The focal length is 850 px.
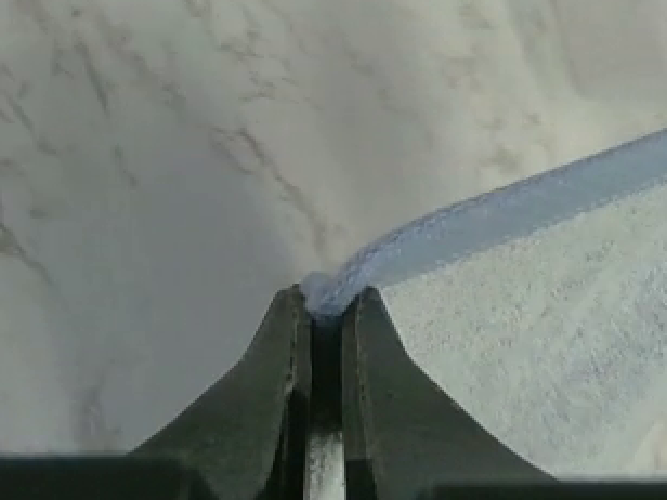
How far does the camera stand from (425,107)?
55.8 centimetres

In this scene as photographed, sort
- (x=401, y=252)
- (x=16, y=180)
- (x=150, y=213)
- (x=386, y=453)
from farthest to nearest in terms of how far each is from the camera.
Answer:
1. (x=150, y=213)
2. (x=16, y=180)
3. (x=401, y=252)
4. (x=386, y=453)

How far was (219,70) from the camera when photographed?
1.576 feet

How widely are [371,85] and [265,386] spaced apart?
0.46 m

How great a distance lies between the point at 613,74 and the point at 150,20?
33.4cm

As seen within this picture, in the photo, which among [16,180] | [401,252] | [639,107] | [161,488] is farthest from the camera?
[639,107]

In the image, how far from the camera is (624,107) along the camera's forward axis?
26.20 inches

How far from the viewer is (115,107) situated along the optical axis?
0.45m

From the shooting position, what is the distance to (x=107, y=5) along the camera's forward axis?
0.45 metres

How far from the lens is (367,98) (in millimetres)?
533

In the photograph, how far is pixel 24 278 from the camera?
41.6cm

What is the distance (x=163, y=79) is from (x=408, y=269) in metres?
0.33

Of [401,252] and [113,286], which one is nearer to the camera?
[401,252]

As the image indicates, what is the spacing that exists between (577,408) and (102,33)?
33.7cm

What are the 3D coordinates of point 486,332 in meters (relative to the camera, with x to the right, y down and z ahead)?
(0.033, 0.017, 0.184)

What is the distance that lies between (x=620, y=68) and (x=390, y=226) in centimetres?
21.1

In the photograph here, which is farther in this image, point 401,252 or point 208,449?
point 401,252

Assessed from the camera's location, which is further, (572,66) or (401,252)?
(572,66)

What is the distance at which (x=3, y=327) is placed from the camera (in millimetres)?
410

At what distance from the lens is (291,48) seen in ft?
1.66

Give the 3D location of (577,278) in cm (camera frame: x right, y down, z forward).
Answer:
(5.6, 0.6, 19.4)

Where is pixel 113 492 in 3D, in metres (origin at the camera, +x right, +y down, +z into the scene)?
(-0.009, 0.010, 0.035)

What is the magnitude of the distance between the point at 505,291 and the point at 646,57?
0.45 metres
